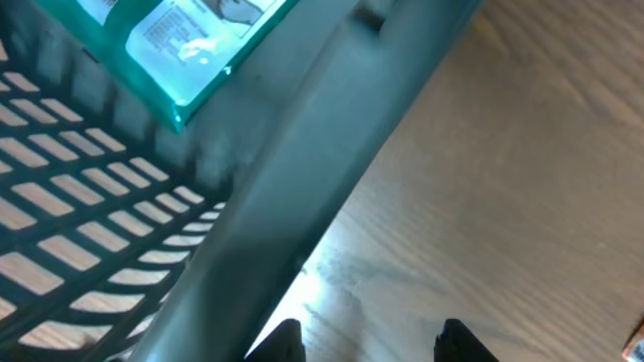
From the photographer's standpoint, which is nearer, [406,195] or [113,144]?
[113,144]

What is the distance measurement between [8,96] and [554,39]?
376mm

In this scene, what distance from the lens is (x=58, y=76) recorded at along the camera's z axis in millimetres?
332

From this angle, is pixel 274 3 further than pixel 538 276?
No

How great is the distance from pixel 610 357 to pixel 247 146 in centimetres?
34.0

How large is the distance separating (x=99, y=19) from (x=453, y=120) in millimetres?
265

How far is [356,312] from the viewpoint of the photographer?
1.177 ft

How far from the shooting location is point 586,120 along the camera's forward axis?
322mm

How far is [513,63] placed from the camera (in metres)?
0.33

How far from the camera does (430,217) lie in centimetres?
34.4

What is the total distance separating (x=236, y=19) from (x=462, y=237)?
0.23m

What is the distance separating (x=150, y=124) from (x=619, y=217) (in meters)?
0.37

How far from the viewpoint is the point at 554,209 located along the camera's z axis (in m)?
0.33

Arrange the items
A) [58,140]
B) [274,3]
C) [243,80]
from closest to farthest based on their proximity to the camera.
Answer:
[58,140]
[274,3]
[243,80]

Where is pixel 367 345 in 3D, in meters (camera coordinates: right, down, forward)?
(0.038, 0.137, 0.360)

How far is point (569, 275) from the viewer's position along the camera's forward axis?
334 mm

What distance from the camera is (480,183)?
33.6 cm

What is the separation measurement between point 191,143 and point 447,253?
216 mm

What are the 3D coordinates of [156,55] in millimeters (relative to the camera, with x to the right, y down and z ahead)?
(-114, -87, 317)

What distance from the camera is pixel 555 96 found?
323 mm

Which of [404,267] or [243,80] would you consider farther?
[404,267]

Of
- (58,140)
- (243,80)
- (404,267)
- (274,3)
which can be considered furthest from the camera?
(404,267)

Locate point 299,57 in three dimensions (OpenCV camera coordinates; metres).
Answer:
(-0.015, -0.088, 0.315)
